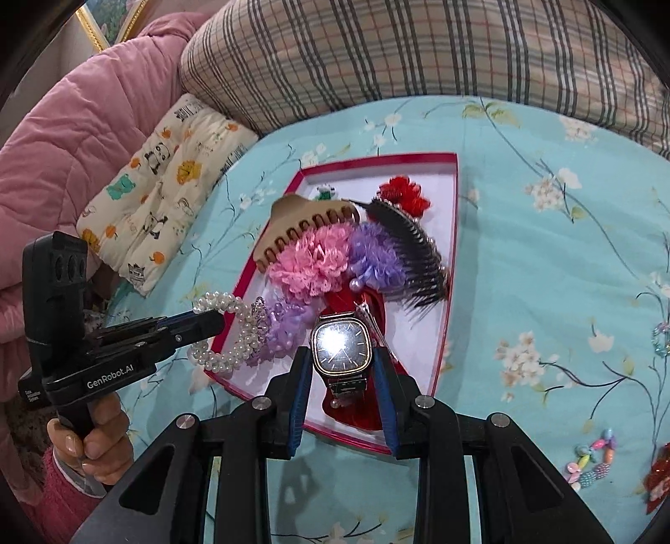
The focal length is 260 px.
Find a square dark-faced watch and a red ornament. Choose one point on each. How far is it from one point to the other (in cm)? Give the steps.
Square dark-faced watch: at (340, 342), depth ≈ 11.7 cm
Red ornament: at (403, 193), depth ≈ 23.8 cm
Difference across the image ≈ 13.3 cm
Depth difference = 23.8 - 11.7 = 12.1 cm
Straight-line distance = √(difference across the image² + depth difference²) = √(13.3² + 12.1²) = 18.0 cm
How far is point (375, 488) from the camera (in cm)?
14.0
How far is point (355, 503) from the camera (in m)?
0.14
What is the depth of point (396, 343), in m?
0.20
